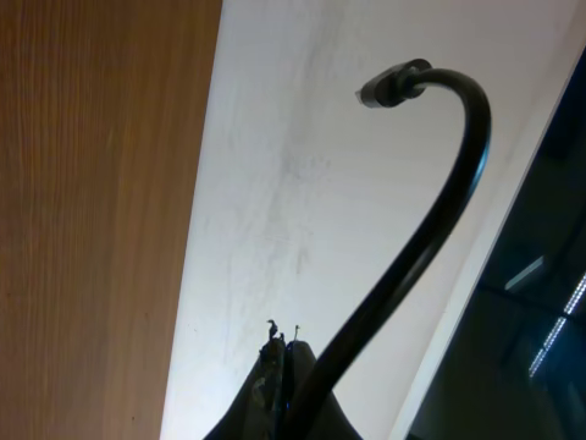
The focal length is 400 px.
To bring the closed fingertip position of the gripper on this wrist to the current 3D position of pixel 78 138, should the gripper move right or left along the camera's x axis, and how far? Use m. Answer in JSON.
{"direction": "left", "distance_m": 0.188}

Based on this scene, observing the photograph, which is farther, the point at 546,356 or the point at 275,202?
the point at 546,356

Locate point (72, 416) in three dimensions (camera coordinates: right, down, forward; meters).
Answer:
(-0.259, 0.230, 0.462)

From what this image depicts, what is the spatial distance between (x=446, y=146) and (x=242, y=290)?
1.096ft

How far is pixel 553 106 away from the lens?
0.38 metres

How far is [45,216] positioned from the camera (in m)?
0.34

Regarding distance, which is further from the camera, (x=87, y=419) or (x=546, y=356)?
(x=546, y=356)

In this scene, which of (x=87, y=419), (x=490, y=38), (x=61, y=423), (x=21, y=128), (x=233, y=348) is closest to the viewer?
(x=21, y=128)

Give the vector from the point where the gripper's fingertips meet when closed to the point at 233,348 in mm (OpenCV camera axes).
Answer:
(-91, 164, 515)

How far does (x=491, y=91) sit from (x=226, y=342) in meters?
0.49

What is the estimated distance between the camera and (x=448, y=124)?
41.5 centimetres

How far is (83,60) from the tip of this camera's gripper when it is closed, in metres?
0.33

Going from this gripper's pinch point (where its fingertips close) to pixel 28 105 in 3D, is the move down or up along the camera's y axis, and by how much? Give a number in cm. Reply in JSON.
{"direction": "up", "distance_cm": 11.9}

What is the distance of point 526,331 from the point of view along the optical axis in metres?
1.58

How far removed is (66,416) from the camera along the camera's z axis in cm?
45.0

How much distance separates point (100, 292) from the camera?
1.434 ft

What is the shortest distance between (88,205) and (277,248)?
0.24 metres

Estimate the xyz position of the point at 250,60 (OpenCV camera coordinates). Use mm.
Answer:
(-51, -191, 476)

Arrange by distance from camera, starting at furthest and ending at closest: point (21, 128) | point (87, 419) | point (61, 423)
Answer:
point (87, 419)
point (61, 423)
point (21, 128)

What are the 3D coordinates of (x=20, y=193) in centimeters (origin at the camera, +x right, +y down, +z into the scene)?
(-21.5, -2.1, 31.1)

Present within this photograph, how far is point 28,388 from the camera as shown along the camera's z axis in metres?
0.38

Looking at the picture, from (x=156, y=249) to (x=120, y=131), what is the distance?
179 mm

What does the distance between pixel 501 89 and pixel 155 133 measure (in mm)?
364

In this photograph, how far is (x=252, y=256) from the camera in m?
0.55

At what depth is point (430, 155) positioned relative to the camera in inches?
16.94

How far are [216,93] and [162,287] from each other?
275 mm

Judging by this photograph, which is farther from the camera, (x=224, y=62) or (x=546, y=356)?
(x=546, y=356)
